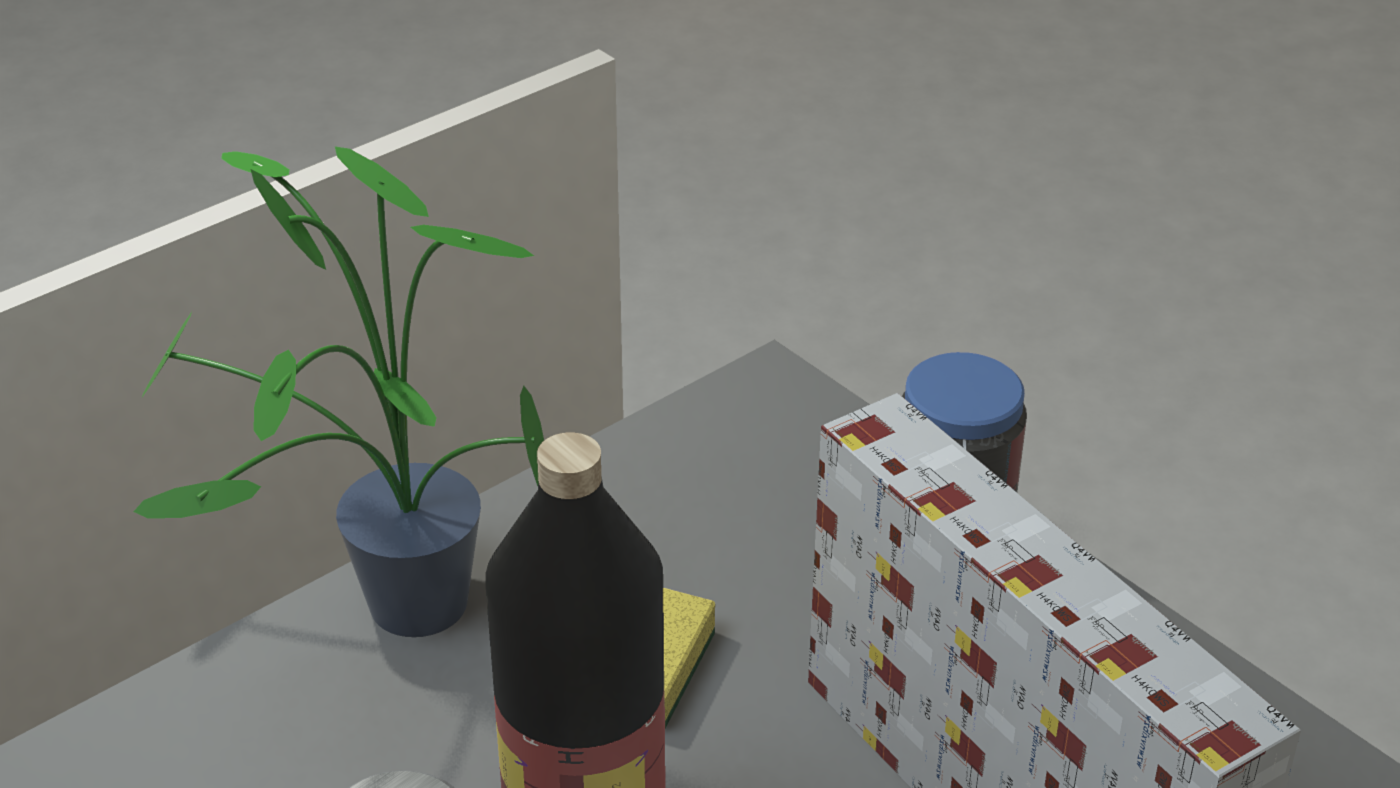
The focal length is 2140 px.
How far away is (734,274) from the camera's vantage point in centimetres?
278.2

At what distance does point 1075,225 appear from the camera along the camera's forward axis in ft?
9.434

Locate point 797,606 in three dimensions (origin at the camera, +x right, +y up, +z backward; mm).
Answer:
(63, -136, -1374)

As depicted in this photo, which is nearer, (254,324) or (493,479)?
(254,324)

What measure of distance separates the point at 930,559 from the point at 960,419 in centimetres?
21.0

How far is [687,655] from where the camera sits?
1.301 m

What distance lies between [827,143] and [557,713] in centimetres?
206.2

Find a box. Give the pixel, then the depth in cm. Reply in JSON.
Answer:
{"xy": [1005, 635], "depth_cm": 110.6}

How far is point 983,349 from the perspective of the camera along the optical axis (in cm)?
265.7

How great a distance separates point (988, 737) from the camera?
1157 millimetres

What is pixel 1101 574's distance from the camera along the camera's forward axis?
109.8 cm

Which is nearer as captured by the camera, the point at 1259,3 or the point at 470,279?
the point at 470,279

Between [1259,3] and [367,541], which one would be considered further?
[1259,3]

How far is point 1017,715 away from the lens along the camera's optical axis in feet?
3.686

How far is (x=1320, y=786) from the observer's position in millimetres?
1256

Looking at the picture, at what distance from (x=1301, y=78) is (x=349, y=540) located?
2.258m

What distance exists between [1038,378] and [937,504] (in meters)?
1.501

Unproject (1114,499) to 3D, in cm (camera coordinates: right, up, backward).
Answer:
(47.2, -12.0, -243.6)
